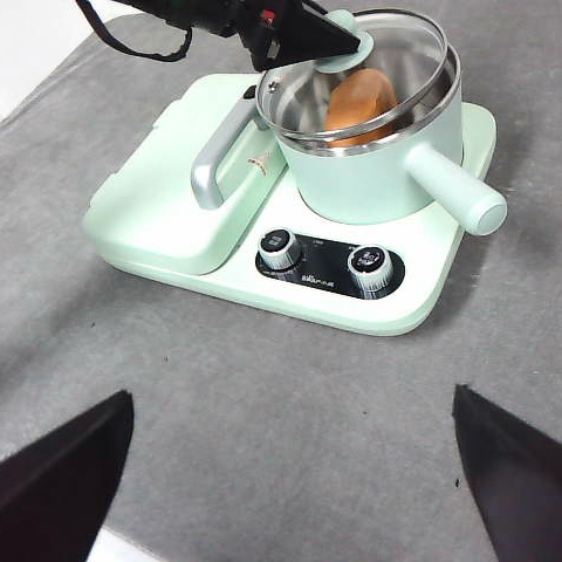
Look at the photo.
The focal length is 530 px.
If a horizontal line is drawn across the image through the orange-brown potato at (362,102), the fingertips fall below it.
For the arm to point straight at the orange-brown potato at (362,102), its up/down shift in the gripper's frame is 0.05m up.
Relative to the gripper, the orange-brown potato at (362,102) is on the right.
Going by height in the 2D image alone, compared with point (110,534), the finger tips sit higher.
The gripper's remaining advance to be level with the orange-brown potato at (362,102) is 0.34m.
